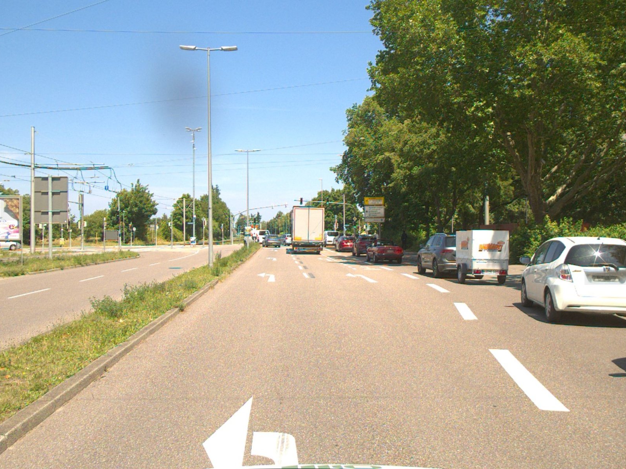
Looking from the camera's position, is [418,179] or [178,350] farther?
[418,179]

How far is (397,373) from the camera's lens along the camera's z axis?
704 cm

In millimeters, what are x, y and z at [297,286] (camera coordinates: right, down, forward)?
(-460, 1477, 18946)

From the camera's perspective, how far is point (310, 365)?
7.41 m

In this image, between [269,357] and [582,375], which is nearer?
[582,375]

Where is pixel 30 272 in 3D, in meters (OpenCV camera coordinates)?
(-12.07, 1.57, 26.72)

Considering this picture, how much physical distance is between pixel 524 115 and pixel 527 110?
21.2 inches

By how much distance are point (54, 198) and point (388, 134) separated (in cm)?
3221

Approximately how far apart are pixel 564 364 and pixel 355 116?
186 ft

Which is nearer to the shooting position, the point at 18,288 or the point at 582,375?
the point at 582,375

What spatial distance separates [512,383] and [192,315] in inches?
275

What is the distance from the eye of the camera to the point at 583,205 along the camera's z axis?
40.2 m

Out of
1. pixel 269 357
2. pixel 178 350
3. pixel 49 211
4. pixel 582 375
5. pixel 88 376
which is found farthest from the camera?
pixel 49 211

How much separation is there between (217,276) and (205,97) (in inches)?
350

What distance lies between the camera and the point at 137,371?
6996 mm

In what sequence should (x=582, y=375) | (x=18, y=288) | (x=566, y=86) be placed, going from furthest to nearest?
(x=566, y=86), (x=18, y=288), (x=582, y=375)

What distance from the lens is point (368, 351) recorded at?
8338 mm

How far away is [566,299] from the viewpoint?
11076 millimetres

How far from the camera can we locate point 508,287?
19045 mm

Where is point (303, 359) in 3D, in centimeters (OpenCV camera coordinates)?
(-12, 146, 777)

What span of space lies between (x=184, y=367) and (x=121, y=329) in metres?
3.00

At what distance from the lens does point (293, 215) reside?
50.9 metres

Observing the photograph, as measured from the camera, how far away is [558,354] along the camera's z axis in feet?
27.1
